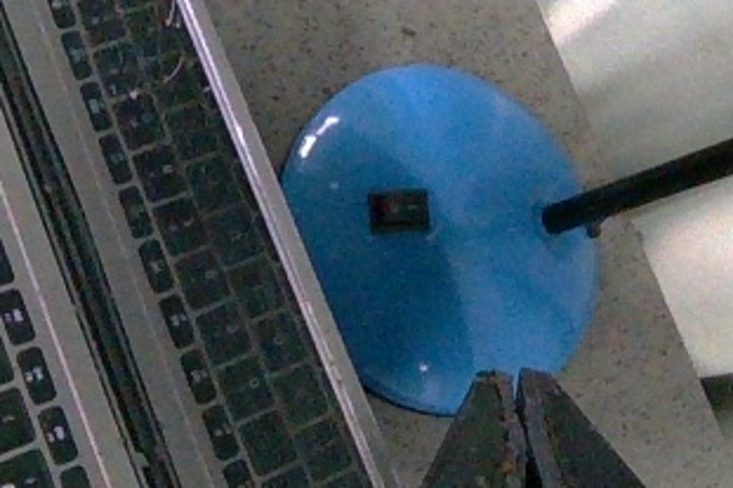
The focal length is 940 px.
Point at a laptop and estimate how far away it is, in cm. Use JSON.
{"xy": [20, 449], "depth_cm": 27.2}
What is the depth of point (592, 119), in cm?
45.2
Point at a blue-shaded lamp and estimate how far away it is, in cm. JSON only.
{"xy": [423, 177], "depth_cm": 35.0}
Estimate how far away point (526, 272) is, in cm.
36.1
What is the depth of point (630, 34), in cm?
40.7
